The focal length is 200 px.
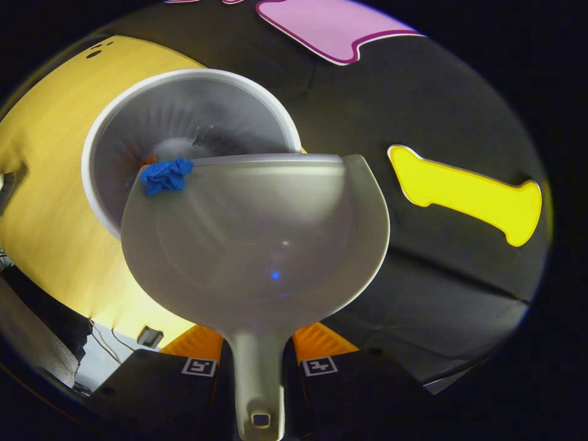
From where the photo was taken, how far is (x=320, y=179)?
0.592 feet

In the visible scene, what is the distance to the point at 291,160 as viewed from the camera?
0.572ft

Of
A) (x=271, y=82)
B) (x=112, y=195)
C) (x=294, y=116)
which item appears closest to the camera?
(x=112, y=195)

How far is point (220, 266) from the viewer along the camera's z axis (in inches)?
6.02

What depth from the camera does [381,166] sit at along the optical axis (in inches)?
12.87

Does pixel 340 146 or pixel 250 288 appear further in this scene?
pixel 340 146

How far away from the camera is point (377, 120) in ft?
0.758

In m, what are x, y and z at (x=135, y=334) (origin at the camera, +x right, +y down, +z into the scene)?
(-0.382, 0.336, 0.288)

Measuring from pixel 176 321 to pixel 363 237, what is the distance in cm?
48.0

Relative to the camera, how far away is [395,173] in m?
0.319

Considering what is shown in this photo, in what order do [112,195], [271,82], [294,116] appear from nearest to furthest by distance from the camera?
[112,195]
[271,82]
[294,116]

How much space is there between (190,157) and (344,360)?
1.066 feet

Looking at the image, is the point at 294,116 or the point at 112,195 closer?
the point at 112,195

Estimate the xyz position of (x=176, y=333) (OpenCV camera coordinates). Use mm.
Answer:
(-285, 335, 357)

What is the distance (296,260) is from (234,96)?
226mm

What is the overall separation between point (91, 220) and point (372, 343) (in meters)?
0.946

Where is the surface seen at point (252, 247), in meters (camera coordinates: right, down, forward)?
(-0.036, 0.027, 0.168)

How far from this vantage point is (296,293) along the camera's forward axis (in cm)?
14.8

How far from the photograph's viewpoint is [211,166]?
0.164 meters

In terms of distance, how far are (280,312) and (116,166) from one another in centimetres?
23.7

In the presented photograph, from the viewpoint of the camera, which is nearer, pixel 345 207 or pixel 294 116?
pixel 345 207

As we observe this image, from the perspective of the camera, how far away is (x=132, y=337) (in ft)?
0.928

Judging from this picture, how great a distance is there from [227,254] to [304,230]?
7.2 centimetres
